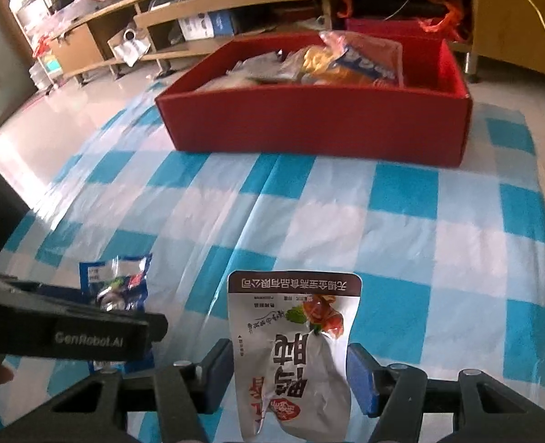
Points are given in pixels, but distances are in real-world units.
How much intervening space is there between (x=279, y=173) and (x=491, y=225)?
0.185m

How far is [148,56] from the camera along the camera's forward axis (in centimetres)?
117.8

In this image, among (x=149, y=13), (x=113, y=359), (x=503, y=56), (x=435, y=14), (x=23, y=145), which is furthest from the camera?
(x=23, y=145)

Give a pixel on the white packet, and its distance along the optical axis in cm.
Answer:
[294,354], 13.7 cm

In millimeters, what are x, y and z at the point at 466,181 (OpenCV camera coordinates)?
(162, -39, 255)

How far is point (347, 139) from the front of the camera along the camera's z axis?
11.21 inches

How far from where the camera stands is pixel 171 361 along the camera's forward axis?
211mm

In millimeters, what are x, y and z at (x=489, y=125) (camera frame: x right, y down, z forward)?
(226, -111, 299)

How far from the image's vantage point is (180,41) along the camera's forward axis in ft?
3.811

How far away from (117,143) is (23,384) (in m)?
0.315

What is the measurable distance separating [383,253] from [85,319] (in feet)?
0.624

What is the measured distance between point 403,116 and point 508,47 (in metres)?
0.724

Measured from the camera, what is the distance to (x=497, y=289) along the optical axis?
0.192m

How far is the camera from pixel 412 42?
0.349 m

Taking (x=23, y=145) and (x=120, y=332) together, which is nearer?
(x=120, y=332)

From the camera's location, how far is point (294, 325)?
14.2 cm

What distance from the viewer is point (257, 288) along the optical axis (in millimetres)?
148
